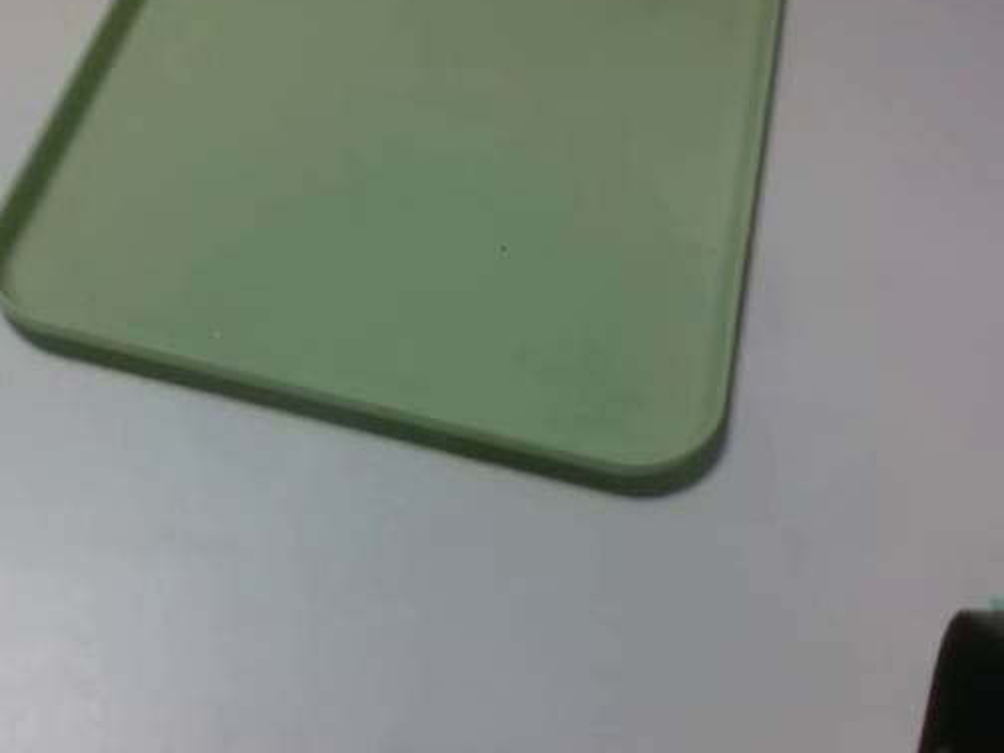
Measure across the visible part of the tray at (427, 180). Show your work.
Physical size ≈ 27.0 cm
Edges: (49, 124), (751, 222)
Apparent size = √((751 − 49)² + (222 − 124)²) = 709 px
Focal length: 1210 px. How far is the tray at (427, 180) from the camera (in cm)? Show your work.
Depth = focal length × physical size ÷ apparent size = 1210 × 27.0 ÷ 709 = 46.1 cm
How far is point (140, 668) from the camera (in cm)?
36.8
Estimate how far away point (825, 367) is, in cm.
42.9
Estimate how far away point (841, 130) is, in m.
0.488
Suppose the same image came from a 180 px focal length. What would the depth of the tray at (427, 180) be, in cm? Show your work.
Depth = focal length × physical size ÷ apparent size = 180 × 27.0 ÷ 709 = 6.9 cm
